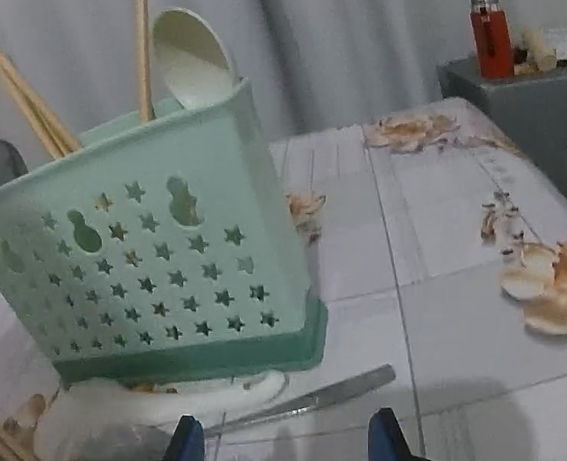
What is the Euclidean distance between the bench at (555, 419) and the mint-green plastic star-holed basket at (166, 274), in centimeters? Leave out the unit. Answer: 18.8
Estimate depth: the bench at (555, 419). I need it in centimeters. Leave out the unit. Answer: 15.7
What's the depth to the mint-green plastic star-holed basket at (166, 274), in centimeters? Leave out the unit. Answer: 22.2
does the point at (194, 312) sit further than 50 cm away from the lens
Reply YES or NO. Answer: NO
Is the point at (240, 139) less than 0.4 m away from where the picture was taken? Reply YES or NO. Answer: YES
